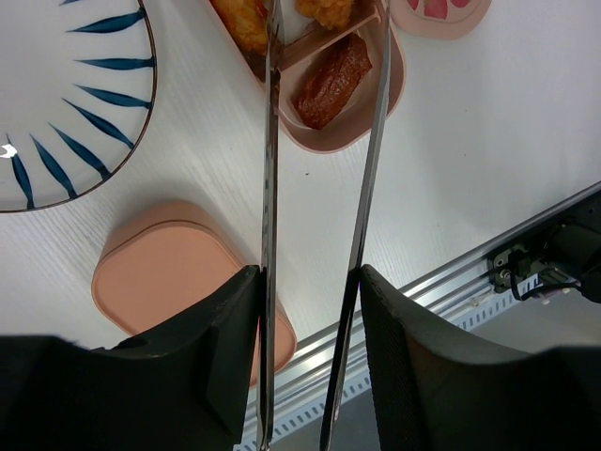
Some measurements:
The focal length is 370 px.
Taking its longest dimension, the food at column 324, row 96 measures about 0.073 meters.
The depth at the striped plate is 0.235 meters.
From the look of it, the food at column 324, row 96 is 0.280 meters from the camera.
The food at column 324, row 96 measures 0.031 meters across.
